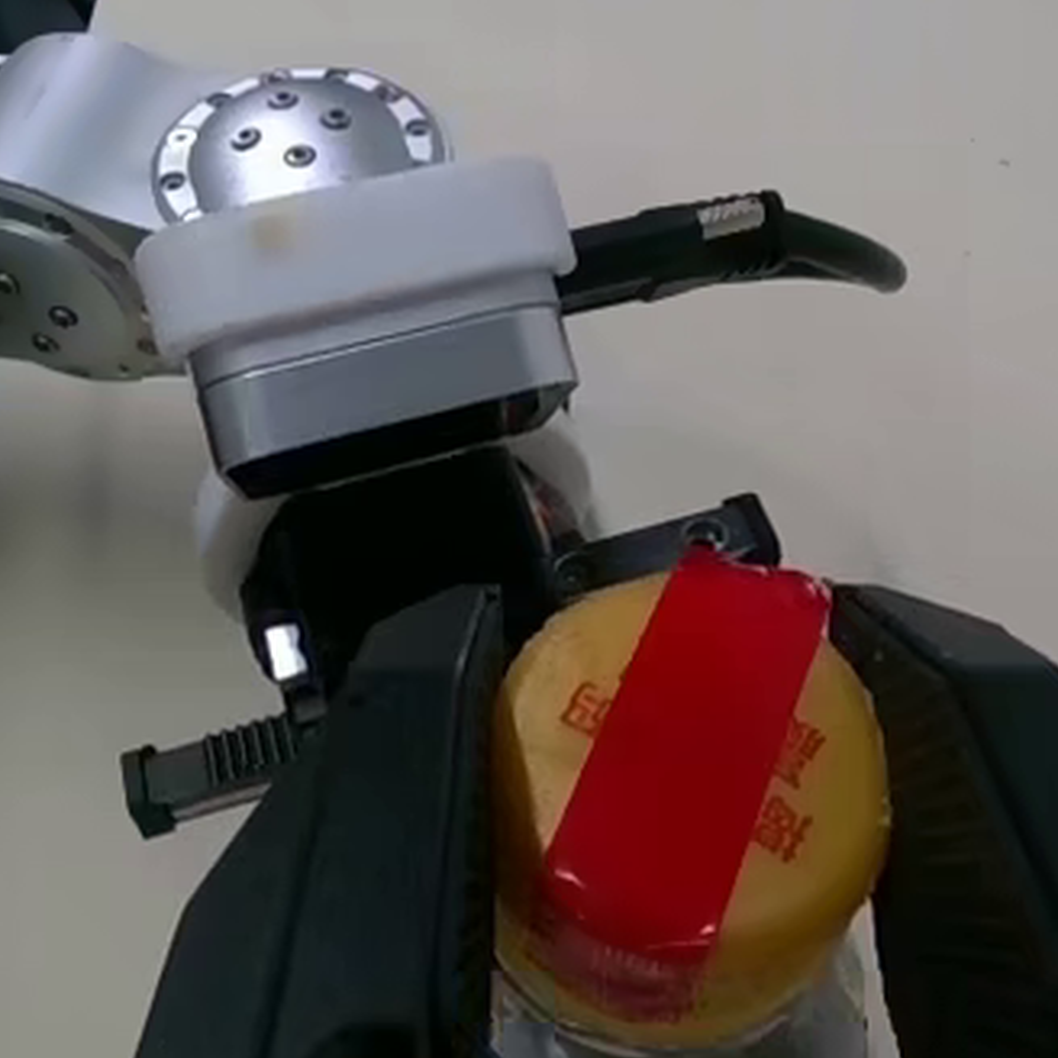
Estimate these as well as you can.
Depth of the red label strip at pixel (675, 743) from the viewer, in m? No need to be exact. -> About 0.08 meters.
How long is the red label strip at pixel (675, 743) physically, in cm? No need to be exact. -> 3 centimeters.
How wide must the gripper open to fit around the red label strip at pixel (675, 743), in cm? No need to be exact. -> My estimate is 1 centimeter.
